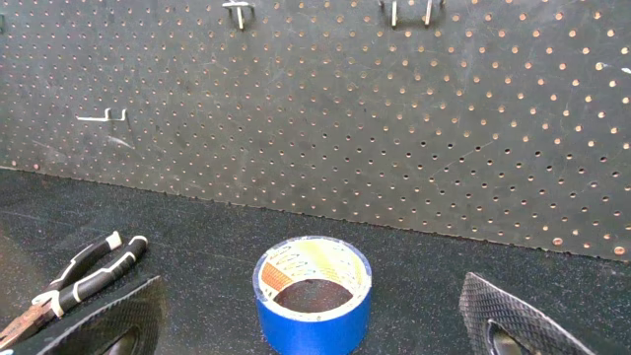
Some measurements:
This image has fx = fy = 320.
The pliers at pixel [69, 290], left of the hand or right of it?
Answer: Left, no doubt.
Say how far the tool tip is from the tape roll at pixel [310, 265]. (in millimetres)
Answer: approx 207 millimetres
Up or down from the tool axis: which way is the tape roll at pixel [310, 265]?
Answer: Move the gripper down.
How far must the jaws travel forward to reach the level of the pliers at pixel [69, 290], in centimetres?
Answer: About 13.2 centimetres, forward only.
